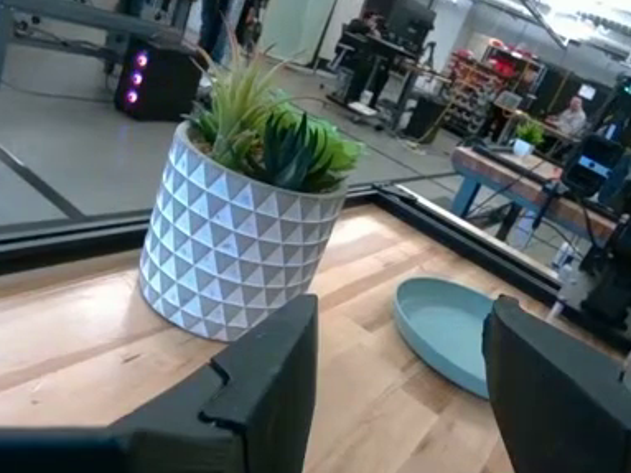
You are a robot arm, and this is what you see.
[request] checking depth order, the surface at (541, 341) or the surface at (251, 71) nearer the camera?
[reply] the surface at (541, 341)
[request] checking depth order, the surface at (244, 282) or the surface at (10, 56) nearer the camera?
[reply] the surface at (244, 282)
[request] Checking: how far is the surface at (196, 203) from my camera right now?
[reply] approx. 354 millimeters
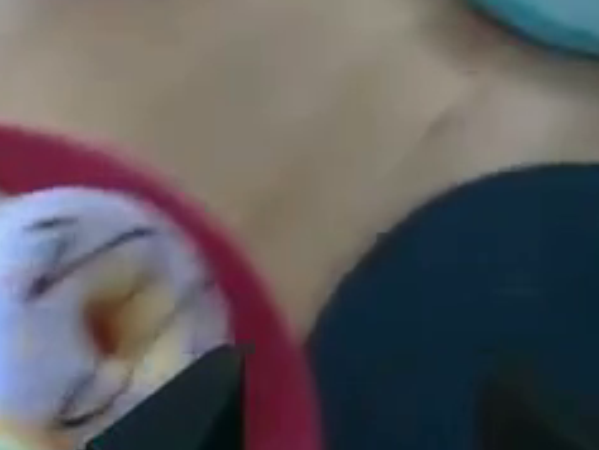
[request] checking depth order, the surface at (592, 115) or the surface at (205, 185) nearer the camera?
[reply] the surface at (205, 185)
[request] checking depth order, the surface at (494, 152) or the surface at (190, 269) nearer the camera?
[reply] the surface at (190, 269)
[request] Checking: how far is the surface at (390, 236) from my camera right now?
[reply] approx. 321 millimeters
